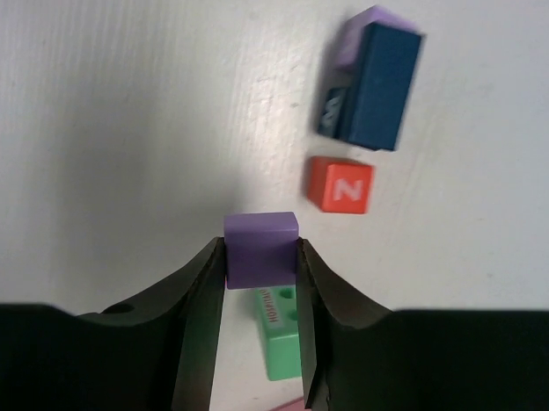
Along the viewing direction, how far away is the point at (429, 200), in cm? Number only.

24.9

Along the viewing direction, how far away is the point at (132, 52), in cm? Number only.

18.6

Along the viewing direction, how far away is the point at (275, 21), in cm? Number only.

19.7

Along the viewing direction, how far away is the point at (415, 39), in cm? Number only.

17.2

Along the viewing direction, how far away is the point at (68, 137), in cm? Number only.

19.1

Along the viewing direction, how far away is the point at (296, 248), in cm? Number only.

14.2

